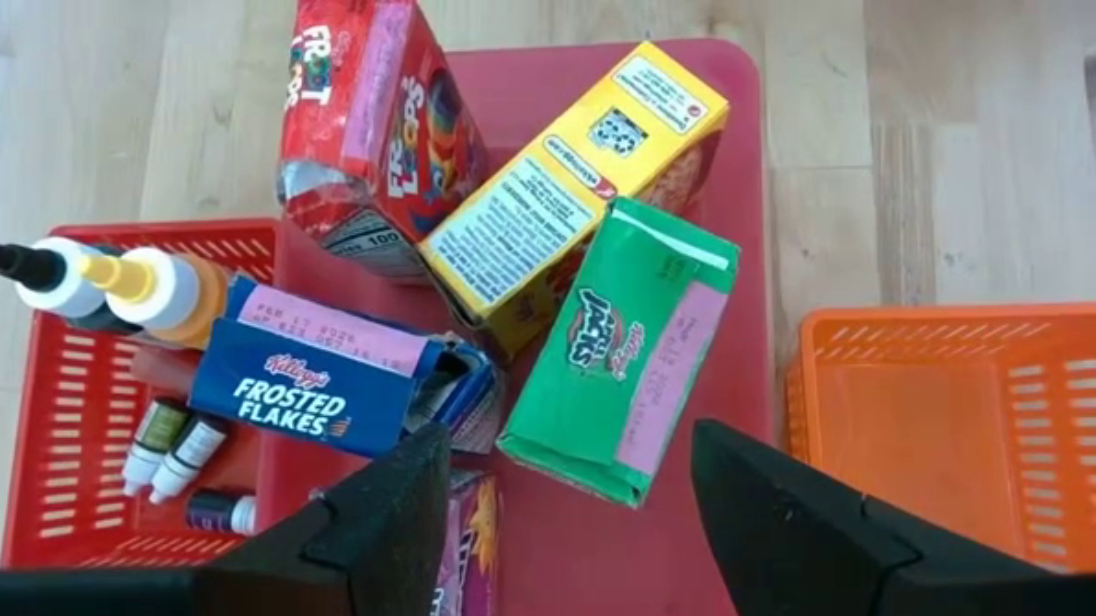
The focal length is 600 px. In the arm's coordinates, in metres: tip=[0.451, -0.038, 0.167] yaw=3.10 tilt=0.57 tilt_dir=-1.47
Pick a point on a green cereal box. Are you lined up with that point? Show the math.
Green cereal box: at (594, 414)
Going straight down, the gripper lands at: (569, 448)
Offset right in the picture ≈ 0.007 m
Offset up in the picture ≈ 0.009 m
Picture right, in the arm's axes = (cos(yaw), sin(yaw)) = (cos(3.10), sin(3.10)) = (-0.999, 0.042)
Picture up, in the arm's axes = (-sin(yaw), cos(yaw)) = (-0.042, -0.999)
Move = offset right · picture right + offset up · picture up = 0.007 · (-0.999, 0.042) + 0.009 · (-0.042, -0.999) = (-0.007, -0.009) m
New position = tip + move = (0.451, -0.038) + (-0.007, -0.009) = (0.444, -0.047) m
Distance to move = √((-0.007)² + (-0.009)²) = 0.011 m
Lined up (within 0.02 m)? 0.011 < 0.02, so yes
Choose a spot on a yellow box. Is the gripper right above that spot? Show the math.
Yellow box: at (620, 148)
Going straight down, the gripper lands at: (569, 448)
Offset right in the picture ≈ 0.021 m
Offset up in the picture ≈ 0.107 m
Picture right, in the arm's axes = (cos(yaw), sin(yaw)) = (cos(3.10), sin(3.10)) = (-0.999, 0.042)
Picture up, in the arm's axes = (-sin(yaw), cos(yaw)) = (-0.042, -0.999)
Move = offset right · picture right + offset up · picture up = 0.021 · (-0.999, 0.042) + 0.107 · (-0.042, -0.999) = (-0.025, -0.106) m
New position = tip + move = (0.451, -0.038) + (-0.025, -0.106) = (0.426, -0.144) m
Distance to move = √((-0.025)² + (-0.106)²) = 0.109 m
Lined up (within 0.02 m)? 0.109 ≥ 0.02, so no
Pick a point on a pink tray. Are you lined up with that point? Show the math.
Pink tray: at (611, 587)
Going straight down, the gripper lands at: (569, 448)
Offset right in the picture ≈ 0.016 m
Offset up in the picture ≈ -0.055 m
Picture right, in the arm's axes = (cos(yaw), sin(yaw)) = (cos(3.10), sin(3.10)) = (-0.999, 0.042)
Picture up, in the arm's axes = (-sin(yaw), cos(yaw)) = (-0.042, -0.999)
Move = offset right · picture right + offset up · picture up = 0.016 · (-0.999, 0.042) + (-0.055) · (-0.042, -0.999) = (-0.014, 0.056) m
New position = tip + move = (0.451, -0.038) + (-0.014, 0.056) = (0.437, 0.018) m
Distance to move = √((-0.014)² + 0.056²) = 0.058 m
Lined up (within 0.02 m)? 0.058 ≥ 0.02, so no
